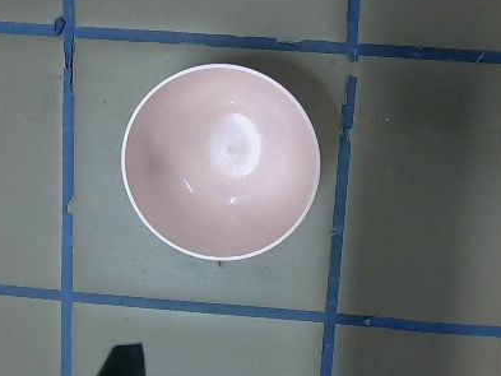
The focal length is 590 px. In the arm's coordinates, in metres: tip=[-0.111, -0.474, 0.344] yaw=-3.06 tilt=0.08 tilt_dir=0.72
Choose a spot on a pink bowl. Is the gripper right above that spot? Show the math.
Pink bowl: at (222, 151)
Spot straight below the gripper: (315, 163)
Error right in the image ~ -0.078 m
Error up in the image ~ 0.001 m
Image right, in the arm's axes = (cos(yaw), sin(yaw)) = (cos(-3.06), sin(-3.06)) = (-0.997, -0.082)
Image up, in the arm's axes = (-sin(yaw), cos(yaw)) = (0.082, -0.997)
Move = error right * image right + error up * image up = -0.078 * (-0.997, -0.082) + 0.001 * (0.082, -0.997) = (0.078, 0.005) m
Goal = tip + move = (-0.111, -0.474) + (0.078, 0.005) = (-0.033, -0.469) m
Length of the move = sqrt(0.078**2 + 0.005**2) = 0.078 m
Lined up (within 0.02 m)? 0.078 >= 0.02, so no
